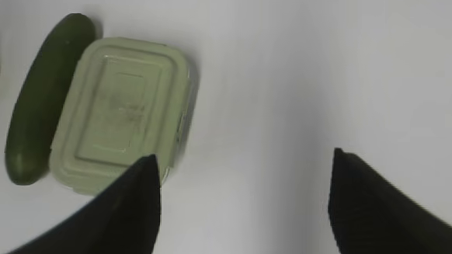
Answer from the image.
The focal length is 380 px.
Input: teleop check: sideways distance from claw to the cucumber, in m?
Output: left: 0.185 meters
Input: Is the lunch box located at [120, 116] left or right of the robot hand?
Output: left
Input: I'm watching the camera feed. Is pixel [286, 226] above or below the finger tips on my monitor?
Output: below
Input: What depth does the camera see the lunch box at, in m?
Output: 0.340 meters
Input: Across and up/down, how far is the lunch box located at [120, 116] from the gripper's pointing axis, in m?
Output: left: 0.108 meters, then down: 0.080 meters
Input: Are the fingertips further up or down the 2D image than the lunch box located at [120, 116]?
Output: down
